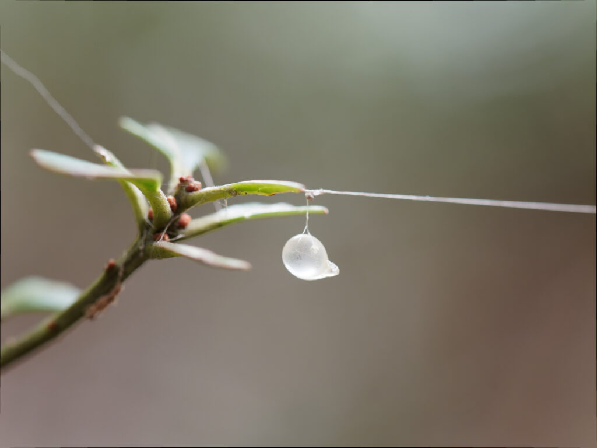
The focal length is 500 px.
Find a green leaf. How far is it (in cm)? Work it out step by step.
Location: (245, 216)
Endpoints: (181, 231), (325, 207)
Size in the image = √((325 - 181)² + (231 - 207)²) = 146 px
Real size ≈ 1.1 cm
Distance = focal length · real size / size in the image = 500 · 1.1 / 146 = 3.8 cm
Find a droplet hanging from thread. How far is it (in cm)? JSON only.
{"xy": [307, 255], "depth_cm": 4.2}
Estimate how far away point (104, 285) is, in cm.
3.9
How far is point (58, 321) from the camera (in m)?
0.038
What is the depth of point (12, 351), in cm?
3.8
